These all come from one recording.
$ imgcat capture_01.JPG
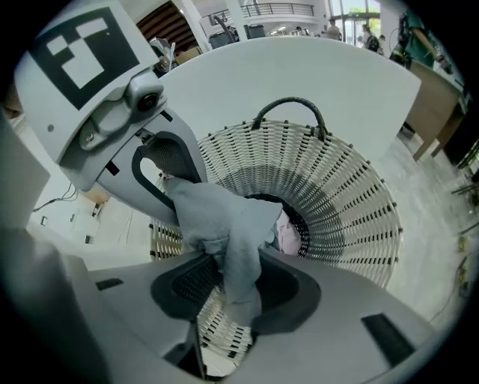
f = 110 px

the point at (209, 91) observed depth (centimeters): 61.5
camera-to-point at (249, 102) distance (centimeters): 66.7
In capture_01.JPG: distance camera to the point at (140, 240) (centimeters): 72.4
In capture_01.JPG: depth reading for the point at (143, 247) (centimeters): 69.3
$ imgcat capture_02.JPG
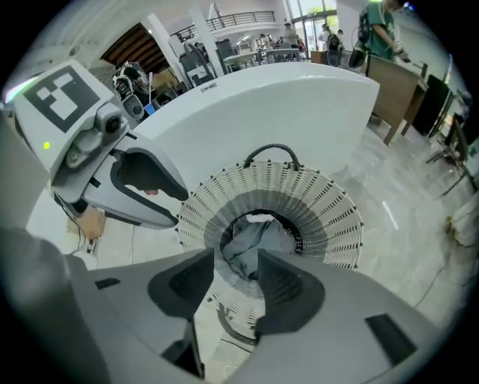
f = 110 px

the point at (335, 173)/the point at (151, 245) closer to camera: point at (335, 173)
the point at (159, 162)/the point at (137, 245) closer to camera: point at (159, 162)
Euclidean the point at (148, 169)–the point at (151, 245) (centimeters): 98.7
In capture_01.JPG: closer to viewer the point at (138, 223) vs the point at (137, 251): point at (137, 251)
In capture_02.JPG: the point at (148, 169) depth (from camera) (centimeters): 12.8
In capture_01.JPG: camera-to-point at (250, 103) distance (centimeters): 66.7
